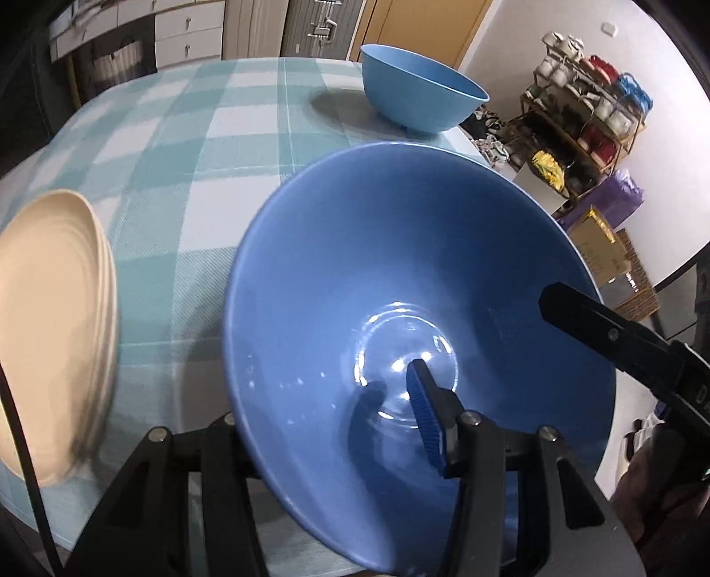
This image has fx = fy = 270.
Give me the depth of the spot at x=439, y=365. 149 millimeters
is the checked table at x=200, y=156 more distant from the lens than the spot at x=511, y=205 yes
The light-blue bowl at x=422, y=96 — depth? 217 millimeters
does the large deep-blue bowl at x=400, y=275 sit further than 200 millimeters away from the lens no
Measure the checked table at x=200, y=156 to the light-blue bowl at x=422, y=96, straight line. 226 millimeters
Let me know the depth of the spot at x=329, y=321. 121 millimeters
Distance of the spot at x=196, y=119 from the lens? 229 millimeters
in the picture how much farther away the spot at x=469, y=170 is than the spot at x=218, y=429 49 millimeters
